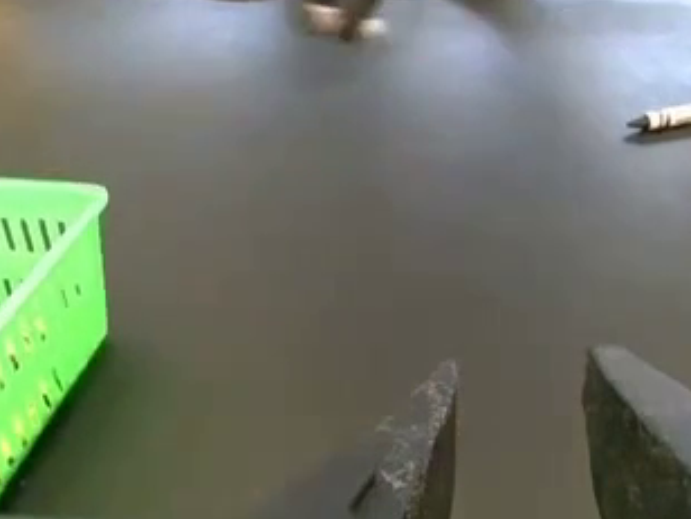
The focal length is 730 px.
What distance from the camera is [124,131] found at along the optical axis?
0.404 m

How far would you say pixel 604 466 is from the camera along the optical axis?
88 mm

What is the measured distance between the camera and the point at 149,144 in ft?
1.283

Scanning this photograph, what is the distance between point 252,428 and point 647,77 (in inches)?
12.30

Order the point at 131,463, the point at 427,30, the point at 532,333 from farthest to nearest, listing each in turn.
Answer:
the point at 427,30, the point at 532,333, the point at 131,463

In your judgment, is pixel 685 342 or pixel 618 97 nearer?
pixel 685 342

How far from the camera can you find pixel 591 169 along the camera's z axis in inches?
13.37

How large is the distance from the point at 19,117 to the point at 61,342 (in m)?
0.228

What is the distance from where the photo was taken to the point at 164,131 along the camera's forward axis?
0.401 metres

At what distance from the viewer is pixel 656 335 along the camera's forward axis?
25.4cm

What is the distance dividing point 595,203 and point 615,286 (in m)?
0.057

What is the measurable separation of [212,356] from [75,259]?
5.9 cm

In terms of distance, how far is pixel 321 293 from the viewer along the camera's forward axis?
0.290 m

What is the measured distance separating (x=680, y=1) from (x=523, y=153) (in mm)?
245

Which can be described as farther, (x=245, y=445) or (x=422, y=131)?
(x=422, y=131)

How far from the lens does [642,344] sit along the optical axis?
0.251m

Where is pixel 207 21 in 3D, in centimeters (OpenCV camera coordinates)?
(-9.4, -16.5, 51.6)

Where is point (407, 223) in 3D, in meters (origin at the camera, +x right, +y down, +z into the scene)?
(0.028, -0.016, 0.319)

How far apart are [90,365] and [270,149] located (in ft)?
0.496

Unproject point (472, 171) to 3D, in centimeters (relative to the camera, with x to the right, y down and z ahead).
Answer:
(6.2, -4.2, 34.6)

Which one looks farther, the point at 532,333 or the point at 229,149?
the point at 229,149

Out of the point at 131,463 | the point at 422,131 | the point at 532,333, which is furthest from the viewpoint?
the point at 422,131

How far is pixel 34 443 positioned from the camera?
247 mm
